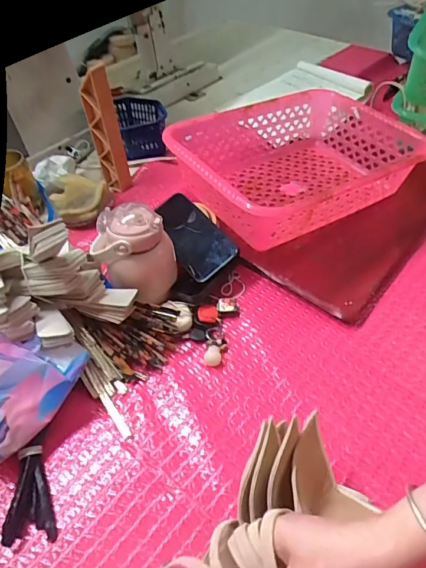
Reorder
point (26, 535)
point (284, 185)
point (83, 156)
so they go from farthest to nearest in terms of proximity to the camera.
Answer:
point (83, 156)
point (284, 185)
point (26, 535)

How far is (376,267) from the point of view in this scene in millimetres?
633

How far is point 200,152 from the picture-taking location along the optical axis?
0.73 metres

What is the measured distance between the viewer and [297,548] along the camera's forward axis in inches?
11.90

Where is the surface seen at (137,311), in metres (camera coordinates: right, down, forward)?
(-0.098, 0.036, 0.566)

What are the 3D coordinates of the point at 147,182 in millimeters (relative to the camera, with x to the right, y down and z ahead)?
(-114, -178, 764)

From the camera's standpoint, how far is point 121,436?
0.49 meters

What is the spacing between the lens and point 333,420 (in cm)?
49.2

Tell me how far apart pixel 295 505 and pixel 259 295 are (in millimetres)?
311

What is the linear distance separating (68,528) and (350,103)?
2.520 ft

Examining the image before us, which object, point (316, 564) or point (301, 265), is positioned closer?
point (316, 564)

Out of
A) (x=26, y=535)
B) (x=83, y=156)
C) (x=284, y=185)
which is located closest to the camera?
(x=26, y=535)

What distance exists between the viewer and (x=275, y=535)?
0.32m

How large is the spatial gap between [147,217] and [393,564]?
0.43 m

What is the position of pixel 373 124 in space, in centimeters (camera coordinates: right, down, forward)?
(27.6, -27.3, 75.0)

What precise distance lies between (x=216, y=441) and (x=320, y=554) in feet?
0.67

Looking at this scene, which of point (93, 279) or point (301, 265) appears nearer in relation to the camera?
point (93, 279)

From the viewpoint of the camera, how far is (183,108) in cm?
102.6

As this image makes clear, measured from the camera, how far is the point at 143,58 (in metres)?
1.02

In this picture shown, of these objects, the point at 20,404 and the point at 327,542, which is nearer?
the point at 327,542

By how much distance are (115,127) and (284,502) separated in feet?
1.82

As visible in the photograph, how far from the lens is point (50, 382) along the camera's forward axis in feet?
1.55

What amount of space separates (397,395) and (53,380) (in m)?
0.39
